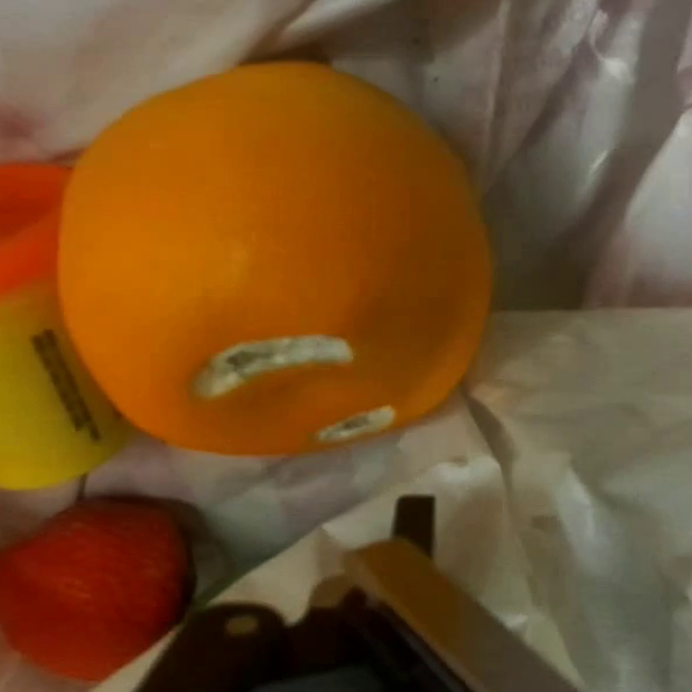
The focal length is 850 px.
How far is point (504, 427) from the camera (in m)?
0.161
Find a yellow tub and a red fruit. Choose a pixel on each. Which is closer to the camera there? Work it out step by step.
Yellow tub: at (0, 383), depth ≈ 16.7 cm
Red fruit: at (89, 591), depth ≈ 20.3 cm
Depths: 16.7 < 20.3
Closer to the camera: yellow tub
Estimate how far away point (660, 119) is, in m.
0.172
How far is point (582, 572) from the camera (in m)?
0.152
